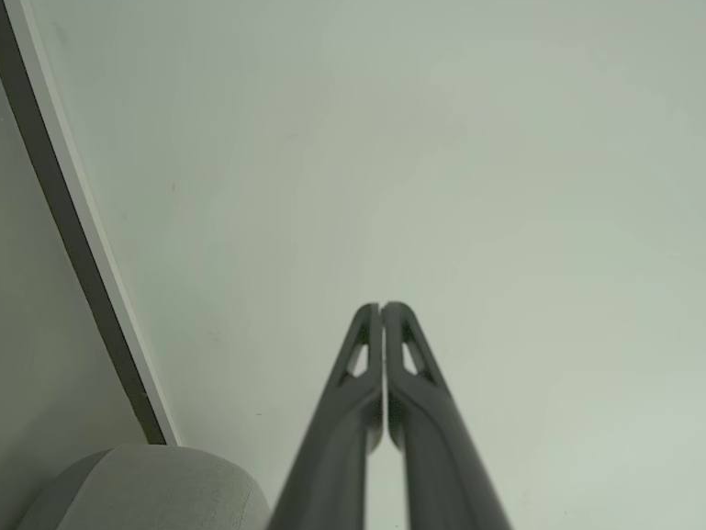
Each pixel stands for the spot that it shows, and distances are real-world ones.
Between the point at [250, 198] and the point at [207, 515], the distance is 43.7 centimeters.
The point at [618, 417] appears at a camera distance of 83.6 centimeters.
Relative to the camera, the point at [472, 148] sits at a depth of 59.7 centimeters.
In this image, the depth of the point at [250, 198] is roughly 65.6 centimeters.
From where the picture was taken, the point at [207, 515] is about 58.0 centimeters away.
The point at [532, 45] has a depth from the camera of 52.9 centimeters.
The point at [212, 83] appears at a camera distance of 57.7 centimeters.
